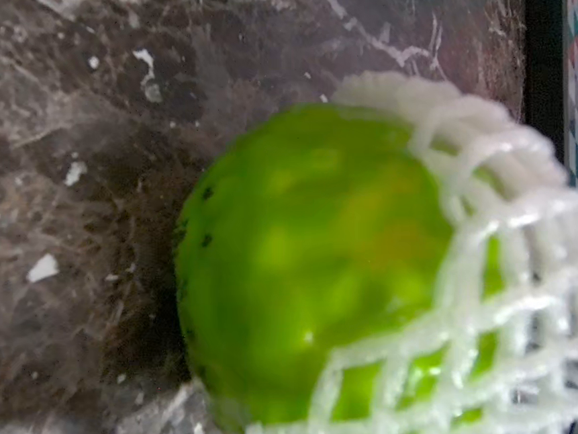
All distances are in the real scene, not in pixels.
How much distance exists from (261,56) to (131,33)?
4.9cm

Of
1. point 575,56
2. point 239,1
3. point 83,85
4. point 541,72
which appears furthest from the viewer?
point 575,56

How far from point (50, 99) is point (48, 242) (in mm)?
28

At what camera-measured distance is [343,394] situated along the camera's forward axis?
76 mm

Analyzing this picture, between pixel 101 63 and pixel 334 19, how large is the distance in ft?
0.357

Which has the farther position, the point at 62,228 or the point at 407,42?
the point at 407,42

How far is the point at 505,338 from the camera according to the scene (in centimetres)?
7.5

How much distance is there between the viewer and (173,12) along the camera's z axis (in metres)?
0.117

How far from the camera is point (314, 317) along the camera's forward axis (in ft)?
0.250

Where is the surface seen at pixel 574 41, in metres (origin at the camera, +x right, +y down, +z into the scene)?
(0.270, -0.157, 0.473)

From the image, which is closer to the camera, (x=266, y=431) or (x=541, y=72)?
(x=266, y=431)

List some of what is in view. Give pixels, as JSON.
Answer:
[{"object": "white foam net", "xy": [545, 321]}, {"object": "lime-green custard apple", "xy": [307, 267]}]

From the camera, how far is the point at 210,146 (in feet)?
0.411

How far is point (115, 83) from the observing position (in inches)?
4.02

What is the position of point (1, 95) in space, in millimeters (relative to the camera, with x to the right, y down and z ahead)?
(-56, -22, 82)

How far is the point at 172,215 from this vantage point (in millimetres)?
113

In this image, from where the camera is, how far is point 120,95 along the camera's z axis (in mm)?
103
